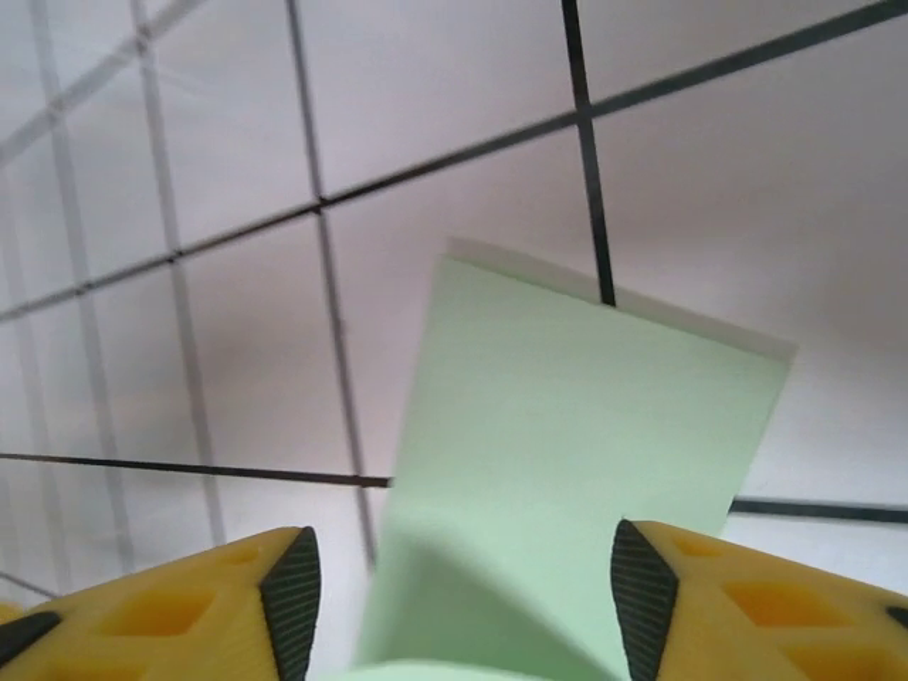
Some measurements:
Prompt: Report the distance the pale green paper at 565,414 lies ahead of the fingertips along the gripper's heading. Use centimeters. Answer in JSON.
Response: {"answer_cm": 6.2}

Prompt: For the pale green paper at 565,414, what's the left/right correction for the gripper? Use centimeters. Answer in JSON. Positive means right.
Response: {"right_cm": 2.9}

